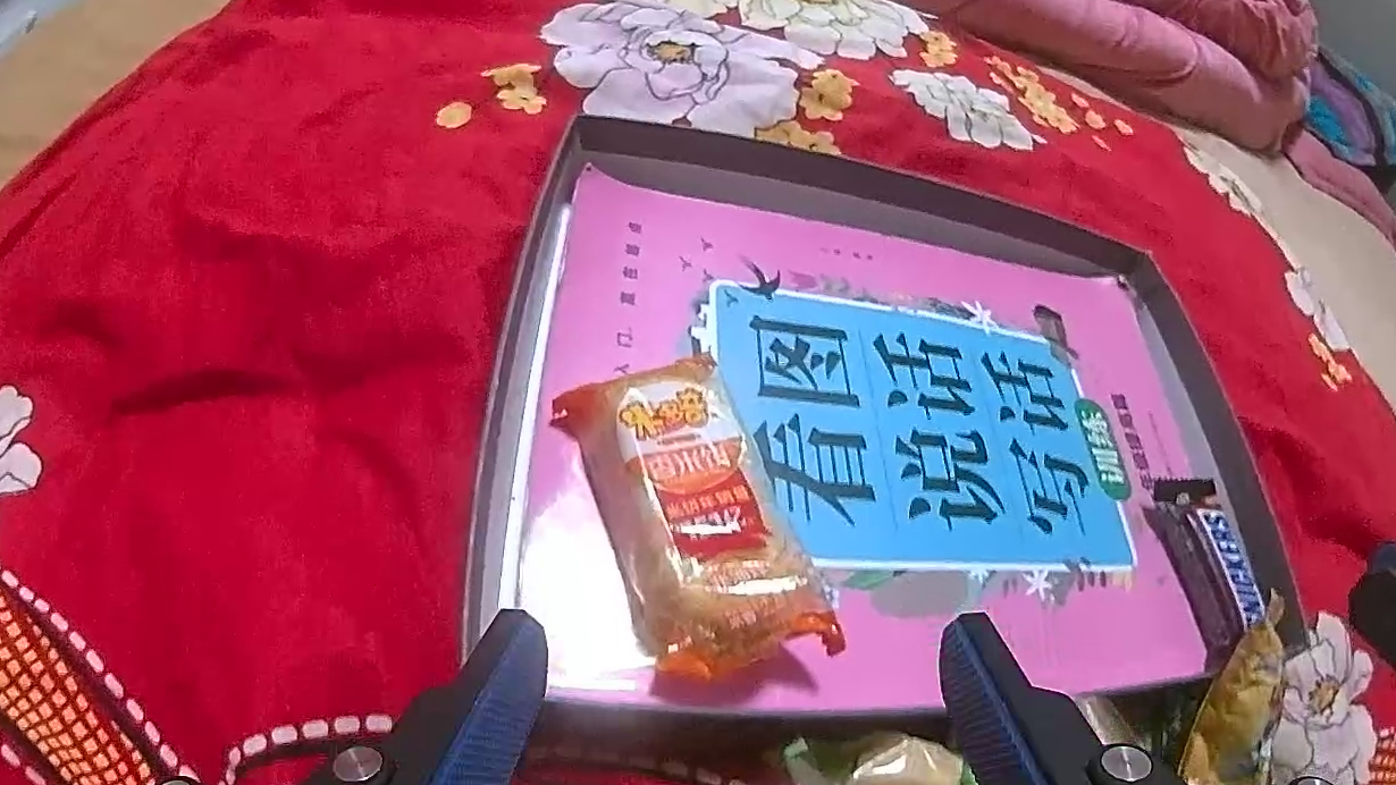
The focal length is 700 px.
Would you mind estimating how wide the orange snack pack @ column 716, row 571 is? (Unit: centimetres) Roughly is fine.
About 4 cm

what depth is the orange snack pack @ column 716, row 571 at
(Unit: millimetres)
About 173 mm

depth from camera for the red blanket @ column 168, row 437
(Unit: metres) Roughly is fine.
About 0.17 m

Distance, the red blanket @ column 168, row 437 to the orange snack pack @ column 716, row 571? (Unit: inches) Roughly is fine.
About 7 in

